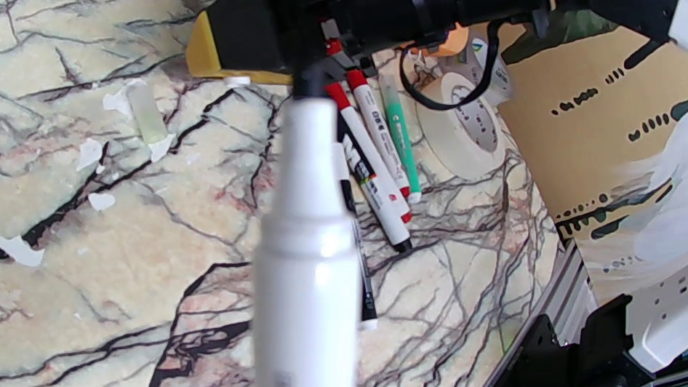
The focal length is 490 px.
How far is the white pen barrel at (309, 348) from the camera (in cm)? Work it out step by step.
Physical span ≈ 1.3 cm
Opposite edges: (253, 348), (355, 349)
Span in pixels = √((355 - 253)² + (349 - 348)²) = 102 px
Distance = focal length · physical span / span in pixels = 490 · 1.3 / 102 = 6.2 cm
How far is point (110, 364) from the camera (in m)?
0.230
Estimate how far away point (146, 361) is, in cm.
24.2
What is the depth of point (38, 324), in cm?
21.3
